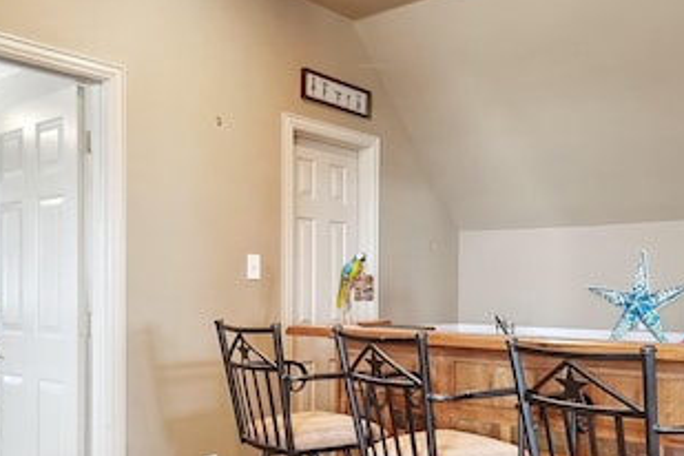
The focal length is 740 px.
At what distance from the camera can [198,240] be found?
3221mm

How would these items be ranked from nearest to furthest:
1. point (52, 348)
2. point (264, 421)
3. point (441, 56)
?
point (264, 421) < point (52, 348) < point (441, 56)

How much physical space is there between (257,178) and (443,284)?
5.45 ft

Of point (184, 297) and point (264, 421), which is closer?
point (264, 421)

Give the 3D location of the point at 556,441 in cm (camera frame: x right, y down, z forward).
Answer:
(71, 70, 235)

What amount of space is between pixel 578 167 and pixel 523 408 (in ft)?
8.19

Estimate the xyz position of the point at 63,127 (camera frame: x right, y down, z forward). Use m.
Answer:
(-1.12, -0.40, 3.11)

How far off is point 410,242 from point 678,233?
148 cm

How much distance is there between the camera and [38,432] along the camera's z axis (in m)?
3.11

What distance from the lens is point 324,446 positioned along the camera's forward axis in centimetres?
245

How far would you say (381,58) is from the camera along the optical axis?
166 inches

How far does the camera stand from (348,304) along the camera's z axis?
3172 millimetres

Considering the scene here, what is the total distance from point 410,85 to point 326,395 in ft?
5.82

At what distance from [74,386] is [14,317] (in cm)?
60

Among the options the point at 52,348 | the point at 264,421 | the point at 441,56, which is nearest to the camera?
the point at 264,421

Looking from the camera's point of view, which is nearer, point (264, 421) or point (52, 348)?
point (264, 421)

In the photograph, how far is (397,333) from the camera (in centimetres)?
256

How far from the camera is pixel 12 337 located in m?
3.32

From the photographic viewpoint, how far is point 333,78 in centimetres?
395

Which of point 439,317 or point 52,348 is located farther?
point 439,317

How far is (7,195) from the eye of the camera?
3458mm

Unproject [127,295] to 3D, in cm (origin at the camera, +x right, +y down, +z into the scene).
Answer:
(-84, 27, 295)

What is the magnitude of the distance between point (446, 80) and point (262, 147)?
45.4 inches
